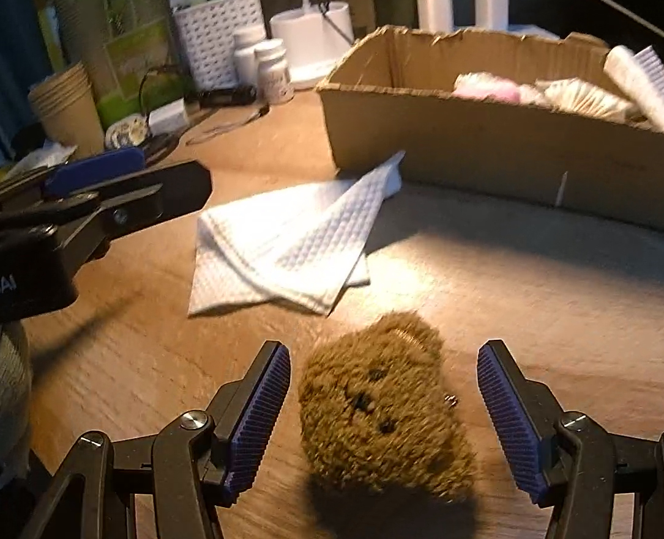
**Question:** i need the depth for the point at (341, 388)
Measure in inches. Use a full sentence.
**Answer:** The distance between the lens and the point at (341, 388) is 4.8 in.

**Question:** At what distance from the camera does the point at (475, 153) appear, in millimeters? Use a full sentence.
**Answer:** Relative to the camera, the point at (475, 153) sits at a depth of 187 mm.

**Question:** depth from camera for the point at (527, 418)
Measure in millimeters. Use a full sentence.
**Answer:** In camera coordinates, the point at (527, 418) has a depth of 74 mm.

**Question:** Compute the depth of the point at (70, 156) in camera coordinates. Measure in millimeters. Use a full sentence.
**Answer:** The depth of the point at (70, 156) is 297 mm.

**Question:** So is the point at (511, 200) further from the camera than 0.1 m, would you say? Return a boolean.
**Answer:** true

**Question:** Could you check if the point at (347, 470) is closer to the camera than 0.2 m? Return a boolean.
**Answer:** true

